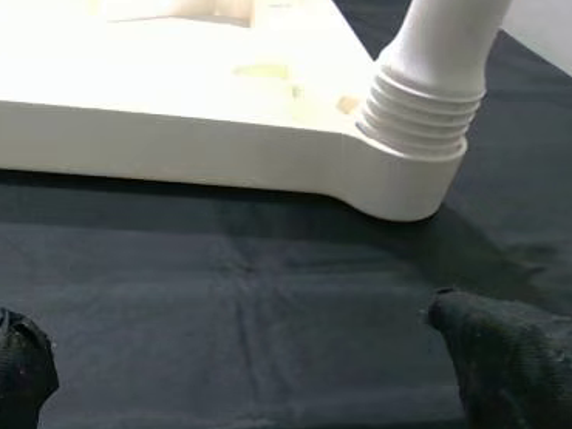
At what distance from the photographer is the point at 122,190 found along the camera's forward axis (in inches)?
9.32

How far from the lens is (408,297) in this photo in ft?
0.733

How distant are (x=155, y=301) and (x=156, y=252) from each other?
2.4cm

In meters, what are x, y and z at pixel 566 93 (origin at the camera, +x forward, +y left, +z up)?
(0.454, -0.186, 0.080)

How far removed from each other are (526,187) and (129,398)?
226 millimetres

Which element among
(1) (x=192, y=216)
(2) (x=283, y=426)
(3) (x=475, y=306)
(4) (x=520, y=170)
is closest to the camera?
(3) (x=475, y=306)

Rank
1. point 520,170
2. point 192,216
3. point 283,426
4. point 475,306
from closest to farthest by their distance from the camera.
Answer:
point 475,306, point 283,426, point 192,216, point 520,170

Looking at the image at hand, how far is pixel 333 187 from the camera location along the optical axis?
0.261 m

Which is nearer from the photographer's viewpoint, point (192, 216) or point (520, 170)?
point (192, 216)

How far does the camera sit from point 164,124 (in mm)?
234

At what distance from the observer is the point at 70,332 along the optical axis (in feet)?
0.570

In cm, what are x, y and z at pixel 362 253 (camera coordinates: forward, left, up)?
(23.8, -2.8, -1.5)

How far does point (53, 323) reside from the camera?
17.5 centimetres

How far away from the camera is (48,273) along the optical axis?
19.0 centimetres

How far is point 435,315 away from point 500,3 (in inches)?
6.55

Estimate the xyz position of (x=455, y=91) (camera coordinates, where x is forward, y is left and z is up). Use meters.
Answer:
(0.245, -0.061, 0.045)

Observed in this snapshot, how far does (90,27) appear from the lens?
364mm

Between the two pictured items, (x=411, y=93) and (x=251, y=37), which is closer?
(x=411, y=93)

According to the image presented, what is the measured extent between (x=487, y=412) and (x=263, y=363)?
101mm

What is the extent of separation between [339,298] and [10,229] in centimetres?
11.3

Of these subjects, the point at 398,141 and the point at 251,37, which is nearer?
the point at 398,141

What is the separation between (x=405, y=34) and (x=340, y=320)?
0.370 ft

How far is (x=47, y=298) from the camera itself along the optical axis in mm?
181
